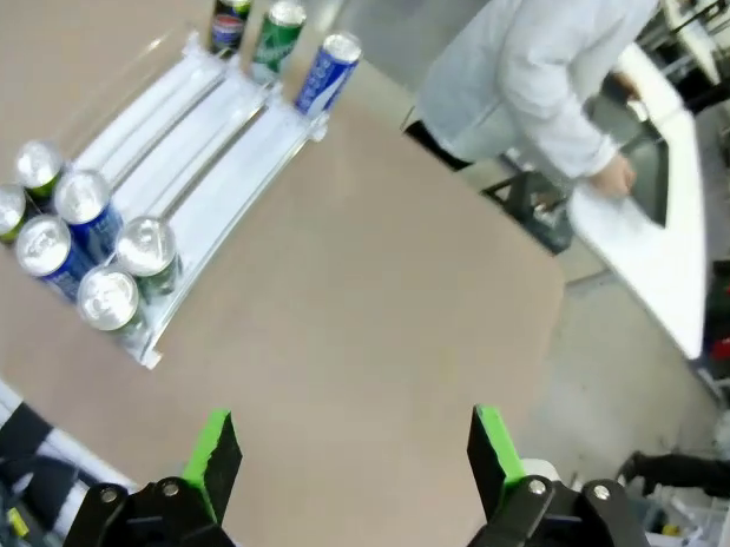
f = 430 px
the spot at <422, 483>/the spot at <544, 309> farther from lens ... The spot at <544, 309>
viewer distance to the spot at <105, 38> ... 48.1 cm
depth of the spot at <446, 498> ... 50.6 cm
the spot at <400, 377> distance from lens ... 52.4 cm
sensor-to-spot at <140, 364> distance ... 41.2 cm
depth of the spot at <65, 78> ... 44.5 cm
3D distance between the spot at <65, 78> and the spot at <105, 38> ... 9.0 cm
